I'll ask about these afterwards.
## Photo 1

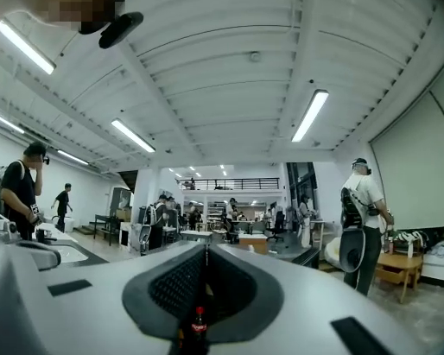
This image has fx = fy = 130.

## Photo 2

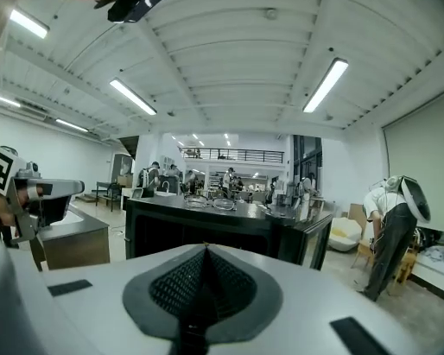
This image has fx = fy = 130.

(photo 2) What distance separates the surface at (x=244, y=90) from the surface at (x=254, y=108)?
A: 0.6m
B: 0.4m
A
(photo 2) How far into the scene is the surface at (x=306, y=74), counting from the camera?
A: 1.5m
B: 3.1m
A
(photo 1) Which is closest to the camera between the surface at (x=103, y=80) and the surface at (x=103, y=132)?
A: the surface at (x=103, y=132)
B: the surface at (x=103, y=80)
B
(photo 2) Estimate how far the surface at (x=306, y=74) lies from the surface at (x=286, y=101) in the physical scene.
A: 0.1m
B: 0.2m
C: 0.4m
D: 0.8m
D
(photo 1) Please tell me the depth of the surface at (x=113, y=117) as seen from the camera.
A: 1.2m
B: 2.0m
B
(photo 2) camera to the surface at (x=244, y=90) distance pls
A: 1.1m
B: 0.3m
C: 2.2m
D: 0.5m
C
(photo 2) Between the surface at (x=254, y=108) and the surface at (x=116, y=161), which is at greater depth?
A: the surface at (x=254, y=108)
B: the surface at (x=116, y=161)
B
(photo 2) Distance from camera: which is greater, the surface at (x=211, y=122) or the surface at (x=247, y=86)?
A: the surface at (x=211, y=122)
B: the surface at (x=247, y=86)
A
